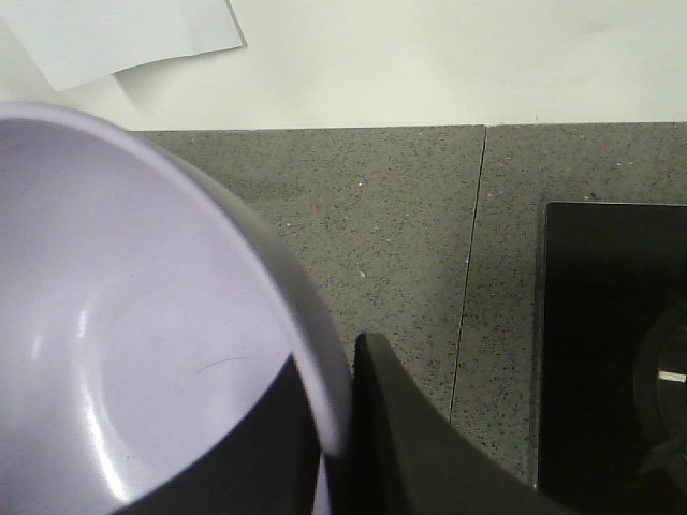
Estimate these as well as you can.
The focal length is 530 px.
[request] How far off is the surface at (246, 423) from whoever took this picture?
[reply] Approx. 3 inches
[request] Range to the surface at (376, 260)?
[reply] Approx. 18 inches
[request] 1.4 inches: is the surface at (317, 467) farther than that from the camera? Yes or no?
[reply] Yes
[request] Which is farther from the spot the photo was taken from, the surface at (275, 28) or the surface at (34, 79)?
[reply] The surface at (34, 79)
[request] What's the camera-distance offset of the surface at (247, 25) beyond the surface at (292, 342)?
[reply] Approx. 17 inches
